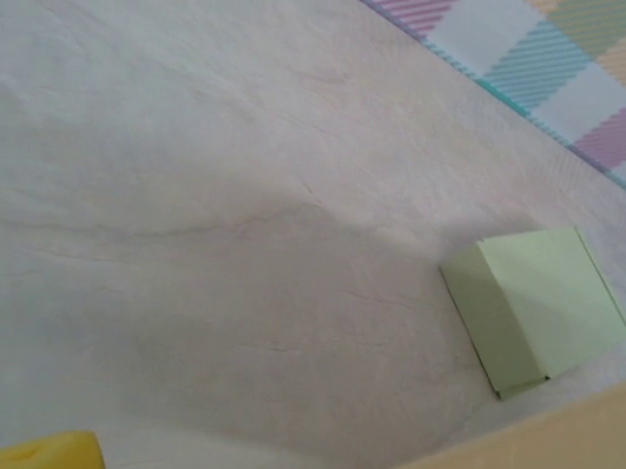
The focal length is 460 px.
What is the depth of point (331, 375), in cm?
25.8
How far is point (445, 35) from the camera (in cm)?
50.6
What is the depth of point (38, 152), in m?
0.22
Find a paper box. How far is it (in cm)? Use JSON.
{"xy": [532, 296], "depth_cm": 32.5}
